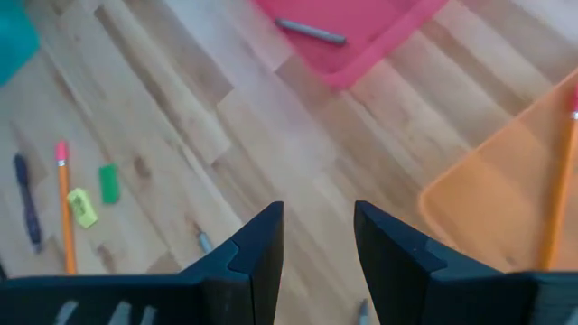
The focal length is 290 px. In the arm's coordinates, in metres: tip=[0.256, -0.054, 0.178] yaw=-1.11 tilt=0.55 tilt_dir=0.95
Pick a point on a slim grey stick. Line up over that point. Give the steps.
Slim grey stick: pixel (336, 39)
Spot straight below the gripper: (359, 203)
Gap right in the picture ≈ -0.017 m
Gap up in the picture ≈ 0.168 m
Picture right, in the arm's axes = (cos(yaw), sin(yaw)) = (cos(-1.11), sin(-1.11)) = (0.445, -0.896)
Picture up, in the arm's axes = (-sin(yaw), cos(yaw)) = (0.896, 0.445)
Move = gap right × picture right + gap up × picture up = -0.017 × (0.445, -0.896) + 0.168 × (0.896, 0.445) = (0.143, 0.090) m
Target = tip + move = (0.256, -0.054) + (0.143, 0.090) = (0.399, 0.036) m
Length of the move = √(0.143² + 0.090²) = 0.169 m
Lined up before the move (within 0.02 m)? 0.169 ≥ 0.02, so no
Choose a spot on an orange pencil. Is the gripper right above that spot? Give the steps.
Orange pencil: pixel (60, 147)
Spot straight below the gripper: (359, 203)
Gap right in the picture ≈ -0.380 m
Gap up in the picture ≈ 0.071 m
Picture right, in the arm's axes = (cos(yaw), sin(yaw)) = (cos(-1.11), sin(-1.11)) = (0.445, -0.896)
Picture up, in the arm's axes = (-sin(yaw), cos(yaw)) = (0.896, 0.445)
Move = gap right × picture right + gap up × picture up = -0.380 × (0.445, -0.896) + 0.071 × (0.896, 0.445) = (-0.105, 0.372) m
Target = tip + move = (0.256, -0.054) + (-0.105, 0.372) = (0.151, 0.318) m
Length of the move = √((-0.105)² + 0.372²) = 0.387 m
Lined up (within 0.02 m)? 0.387 ≥ 0.02, so no
